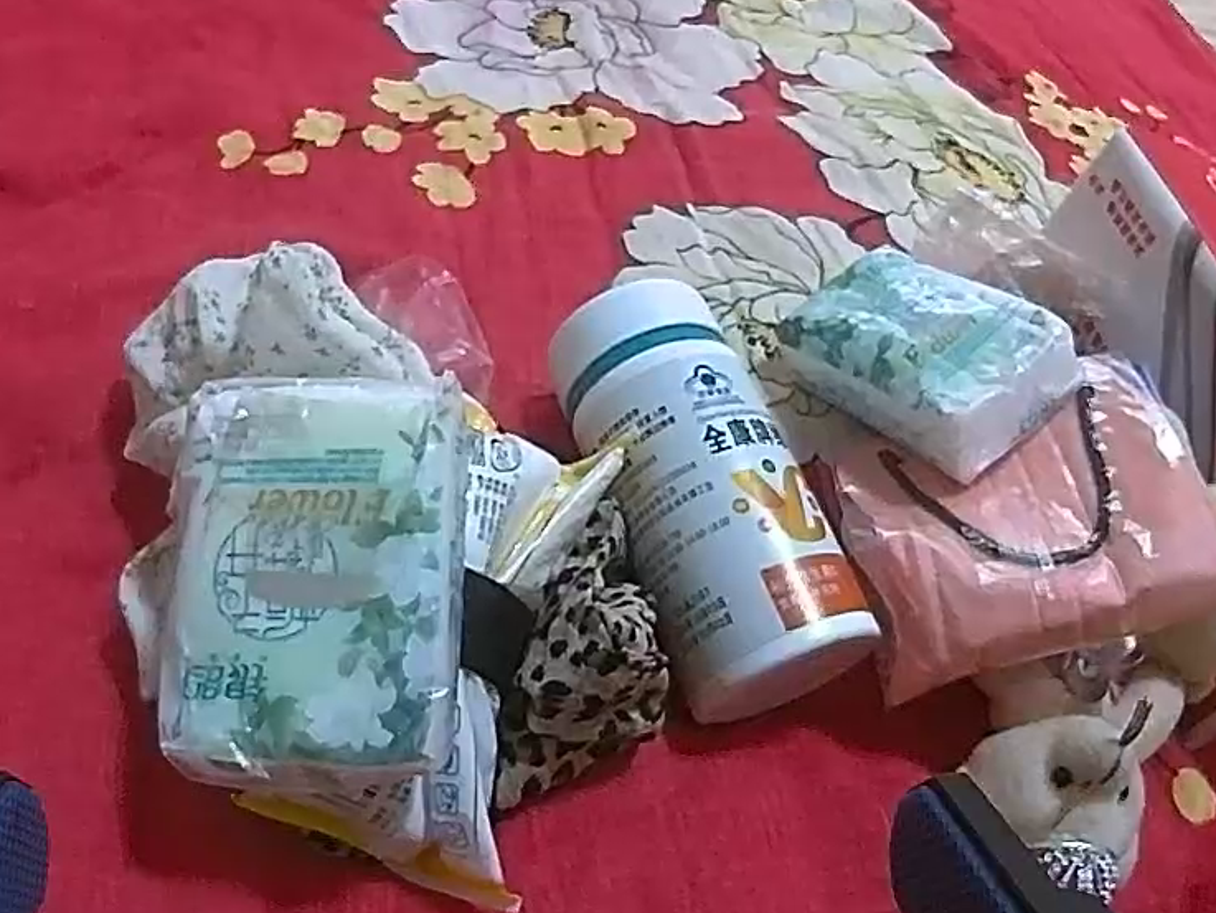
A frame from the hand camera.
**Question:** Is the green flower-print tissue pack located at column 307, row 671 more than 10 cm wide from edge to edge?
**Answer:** No

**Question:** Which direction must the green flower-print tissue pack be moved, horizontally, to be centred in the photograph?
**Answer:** Right

